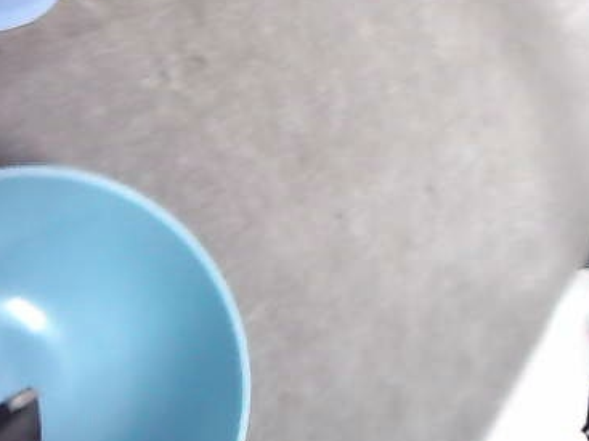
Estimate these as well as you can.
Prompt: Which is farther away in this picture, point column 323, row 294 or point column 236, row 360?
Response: Point column 323, row 294.

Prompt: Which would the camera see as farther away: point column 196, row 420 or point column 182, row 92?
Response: Point column 182, row 92.

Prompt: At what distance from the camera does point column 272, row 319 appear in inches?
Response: 13.1 inches.

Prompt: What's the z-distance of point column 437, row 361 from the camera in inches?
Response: 15.7 inches.

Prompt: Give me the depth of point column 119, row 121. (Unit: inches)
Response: 12.3 inches.

